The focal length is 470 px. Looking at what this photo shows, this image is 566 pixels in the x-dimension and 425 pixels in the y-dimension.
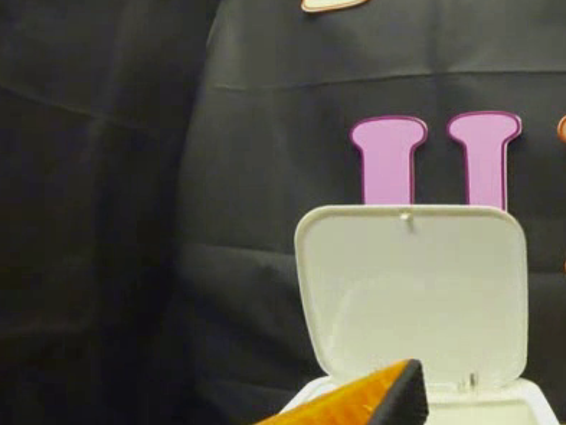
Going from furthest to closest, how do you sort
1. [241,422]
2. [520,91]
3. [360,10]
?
[241,422], [360,10], [520,91]

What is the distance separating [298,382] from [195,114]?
2.132 ft

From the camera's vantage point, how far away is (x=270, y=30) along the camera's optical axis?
93.7cm

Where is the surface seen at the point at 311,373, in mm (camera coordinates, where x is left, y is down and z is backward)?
(-24, 362, -883)

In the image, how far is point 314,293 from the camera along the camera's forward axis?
39.8 cm

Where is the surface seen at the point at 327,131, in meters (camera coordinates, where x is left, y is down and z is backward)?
(-0.083, -0.171, -0.858)

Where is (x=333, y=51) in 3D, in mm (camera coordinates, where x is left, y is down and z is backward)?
(-82, -354, -854)

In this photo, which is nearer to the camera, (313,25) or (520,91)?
(520,91)

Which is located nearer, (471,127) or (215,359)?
(471,127)

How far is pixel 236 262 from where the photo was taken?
0.943m

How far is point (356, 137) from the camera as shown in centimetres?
81.9

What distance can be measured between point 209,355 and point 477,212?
0.822m

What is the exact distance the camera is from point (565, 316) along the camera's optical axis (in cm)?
60.3

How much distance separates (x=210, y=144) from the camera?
969 millimetres

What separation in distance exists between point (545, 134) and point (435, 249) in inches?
16.16

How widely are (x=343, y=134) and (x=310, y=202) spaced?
0.515 feet

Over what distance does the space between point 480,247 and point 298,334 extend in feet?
2.020

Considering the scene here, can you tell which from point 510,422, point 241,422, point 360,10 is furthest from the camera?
point 241,422

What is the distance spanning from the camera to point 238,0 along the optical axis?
0.985m

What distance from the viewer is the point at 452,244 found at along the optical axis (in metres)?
0.347

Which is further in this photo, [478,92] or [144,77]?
[144,77]

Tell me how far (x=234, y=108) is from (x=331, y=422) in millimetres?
892

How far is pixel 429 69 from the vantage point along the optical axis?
727 millimetres
